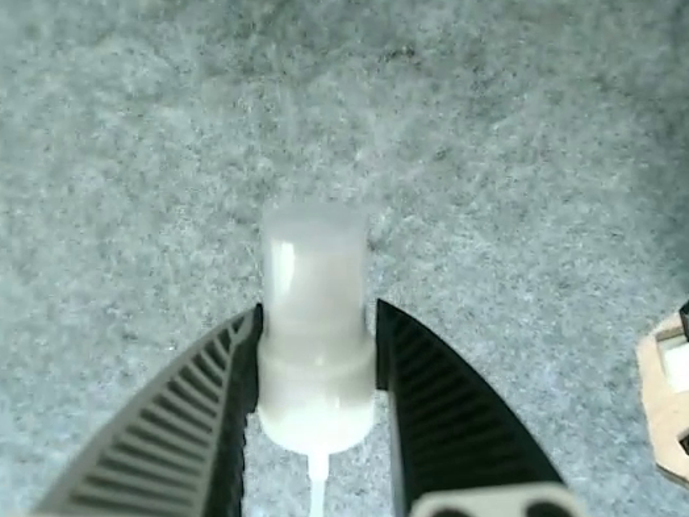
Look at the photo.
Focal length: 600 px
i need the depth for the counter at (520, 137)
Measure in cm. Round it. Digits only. 19
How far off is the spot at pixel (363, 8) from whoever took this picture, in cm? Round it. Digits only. 17
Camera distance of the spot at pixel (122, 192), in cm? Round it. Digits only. 19
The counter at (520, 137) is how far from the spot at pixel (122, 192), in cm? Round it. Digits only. 13
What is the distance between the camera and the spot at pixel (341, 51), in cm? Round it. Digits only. 18
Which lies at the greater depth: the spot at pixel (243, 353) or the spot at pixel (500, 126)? spot at pixel (500, 126)
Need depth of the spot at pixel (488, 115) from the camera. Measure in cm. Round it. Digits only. 19
